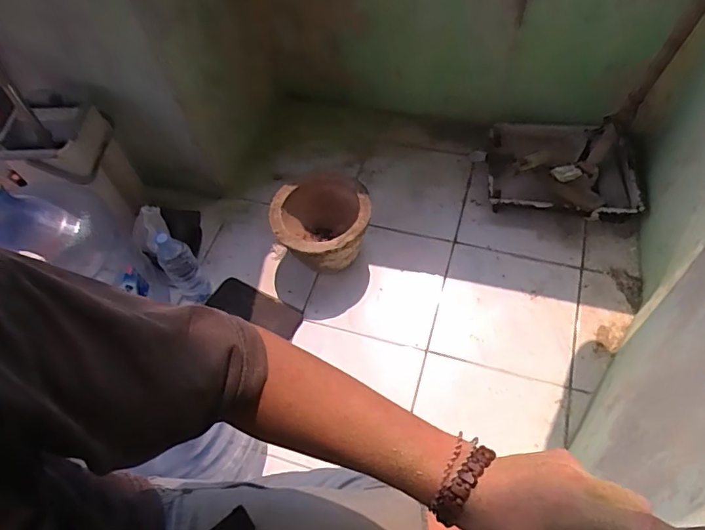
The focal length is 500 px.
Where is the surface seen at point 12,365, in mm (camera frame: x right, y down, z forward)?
(-140, 41, 205)

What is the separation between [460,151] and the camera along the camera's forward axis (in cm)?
144.6

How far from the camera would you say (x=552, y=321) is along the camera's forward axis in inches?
43.26

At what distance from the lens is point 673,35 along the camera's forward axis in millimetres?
1098

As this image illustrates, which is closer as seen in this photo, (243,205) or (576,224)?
(576,224)

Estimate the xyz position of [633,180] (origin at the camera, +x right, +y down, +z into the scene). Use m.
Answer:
(0.693, -0.208, 1.224)

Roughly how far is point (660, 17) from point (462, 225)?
25.21 inches

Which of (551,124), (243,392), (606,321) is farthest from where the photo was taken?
(551,124)

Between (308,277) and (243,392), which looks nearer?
(243,392)

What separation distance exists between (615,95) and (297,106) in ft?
2.83

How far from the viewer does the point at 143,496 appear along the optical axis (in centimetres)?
45.9

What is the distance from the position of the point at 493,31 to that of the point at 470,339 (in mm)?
831

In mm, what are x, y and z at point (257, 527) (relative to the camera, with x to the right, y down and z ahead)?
(-84, 232, 438)

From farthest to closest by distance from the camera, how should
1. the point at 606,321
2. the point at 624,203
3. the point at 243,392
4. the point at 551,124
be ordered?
the point at 551,124, the point at 624,203, the point at 606,321, the point at 243,392

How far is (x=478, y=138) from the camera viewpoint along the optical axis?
1393 millimetres

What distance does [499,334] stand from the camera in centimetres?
109.4

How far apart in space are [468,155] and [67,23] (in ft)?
3.30

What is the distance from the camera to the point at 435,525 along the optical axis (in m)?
0.47

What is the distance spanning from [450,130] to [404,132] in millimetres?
131

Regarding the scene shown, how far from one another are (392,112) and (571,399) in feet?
2.96

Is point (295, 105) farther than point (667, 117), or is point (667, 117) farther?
point (295, 105)

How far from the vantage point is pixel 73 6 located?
0.98 m

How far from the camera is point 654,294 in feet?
3.42
